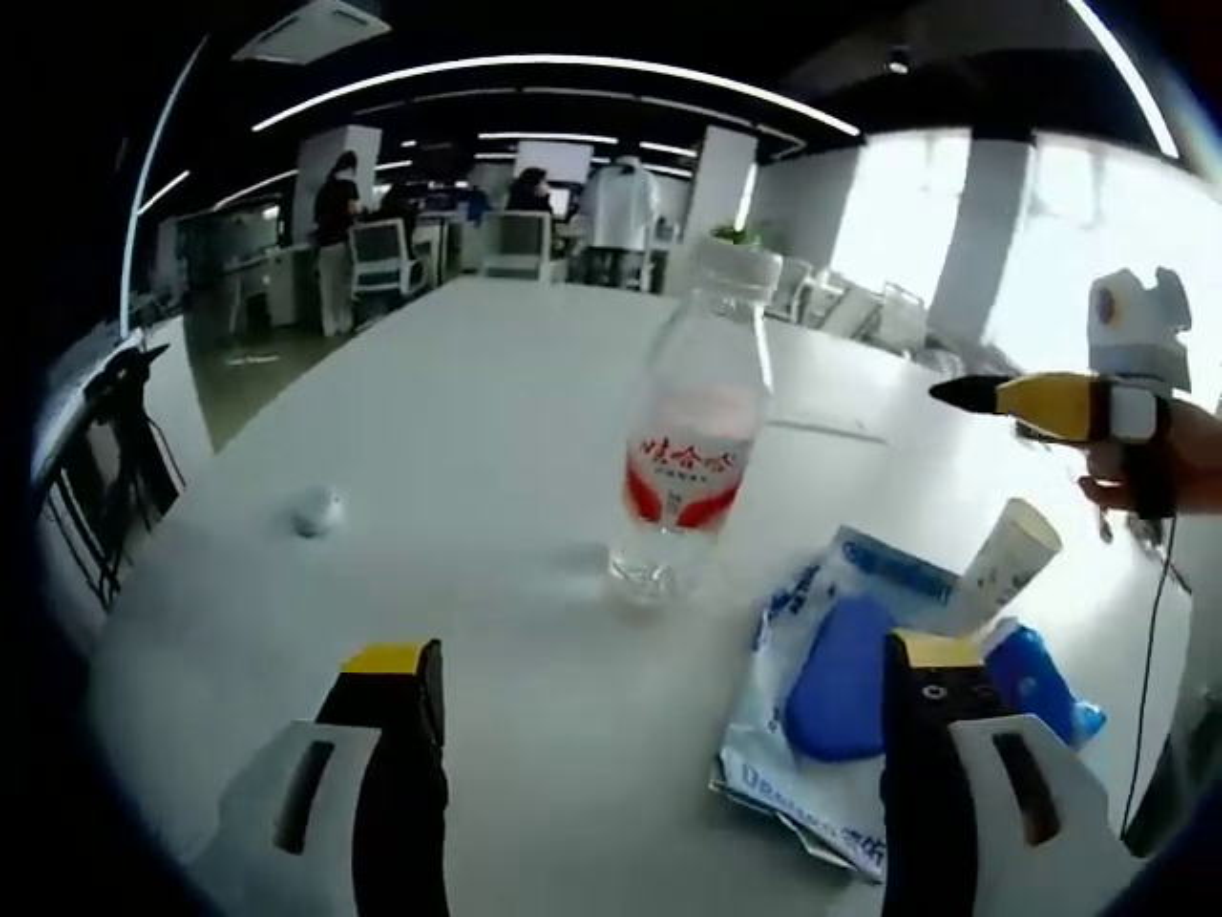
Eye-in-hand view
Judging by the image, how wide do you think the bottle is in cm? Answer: around 4.5 cm
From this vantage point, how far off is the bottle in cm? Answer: around 13.8 cm
